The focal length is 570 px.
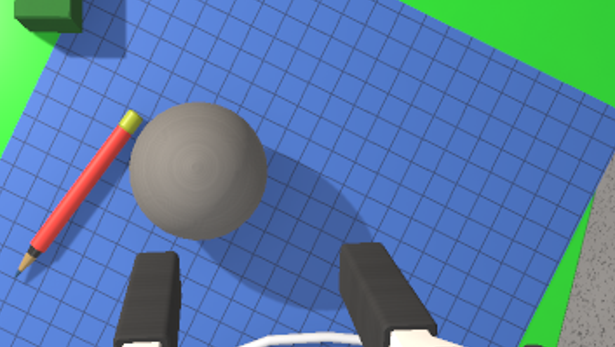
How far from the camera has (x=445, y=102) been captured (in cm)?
33.0

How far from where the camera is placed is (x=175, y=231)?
25.7cm

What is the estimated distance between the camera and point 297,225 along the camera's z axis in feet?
1.028

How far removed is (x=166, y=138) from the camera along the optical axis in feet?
0.804

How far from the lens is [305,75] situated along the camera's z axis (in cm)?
31.9

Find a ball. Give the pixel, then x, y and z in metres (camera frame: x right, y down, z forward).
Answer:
(197,171), at (-0.047, -0.001, 0.241)

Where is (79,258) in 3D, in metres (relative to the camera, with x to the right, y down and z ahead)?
(-0.124, 0.046, 0.294)

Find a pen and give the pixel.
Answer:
(81, 189)

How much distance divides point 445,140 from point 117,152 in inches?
7.01

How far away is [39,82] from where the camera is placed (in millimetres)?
296

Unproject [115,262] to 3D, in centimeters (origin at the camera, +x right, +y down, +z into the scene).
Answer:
(-10.4, 4.8, 29.7)

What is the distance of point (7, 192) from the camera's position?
290mm

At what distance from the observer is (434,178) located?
1.071 feet
